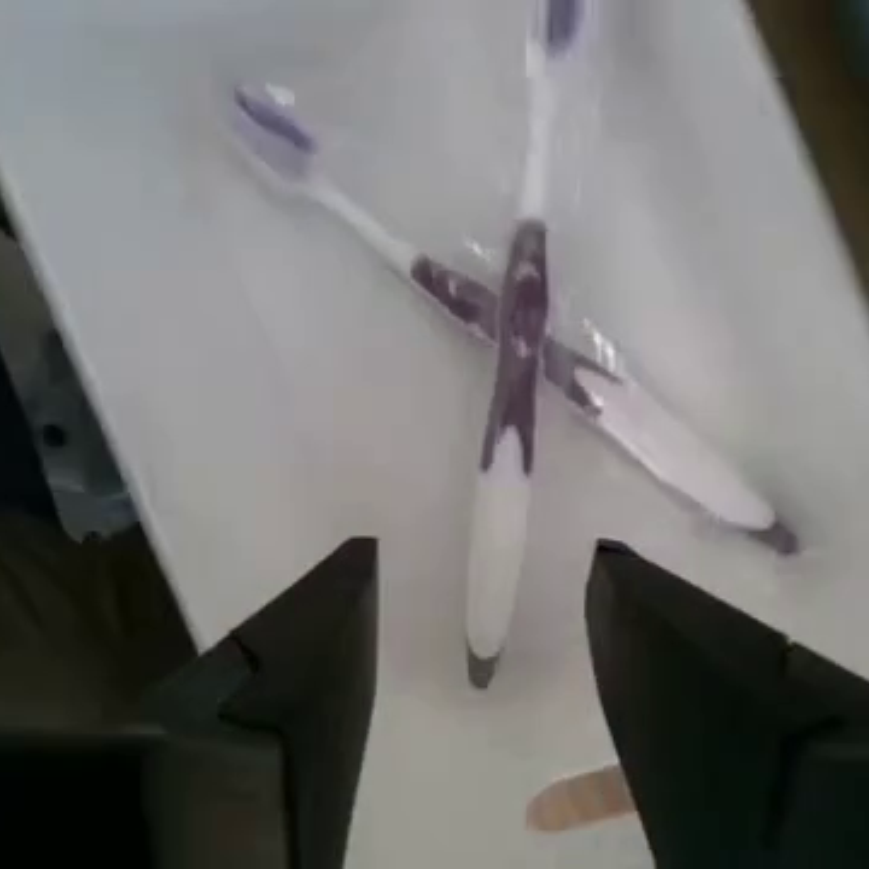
**Question:** Does the toothbrush at pixel [607, 397] lie closer than 0.04 m to the tips of the claw?
**Answer:** No

